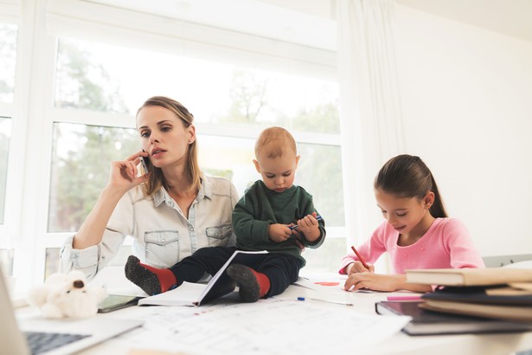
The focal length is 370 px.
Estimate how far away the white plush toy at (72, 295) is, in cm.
71.4
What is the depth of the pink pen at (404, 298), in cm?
86.2
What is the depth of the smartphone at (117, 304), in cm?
84.3
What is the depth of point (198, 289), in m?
0.853
